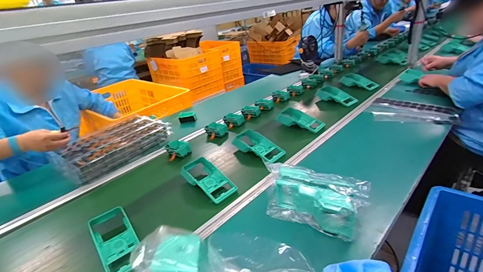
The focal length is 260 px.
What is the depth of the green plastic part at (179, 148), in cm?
96.9
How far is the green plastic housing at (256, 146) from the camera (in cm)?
91.2
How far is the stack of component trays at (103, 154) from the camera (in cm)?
101.9
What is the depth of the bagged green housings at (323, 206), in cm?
62.2
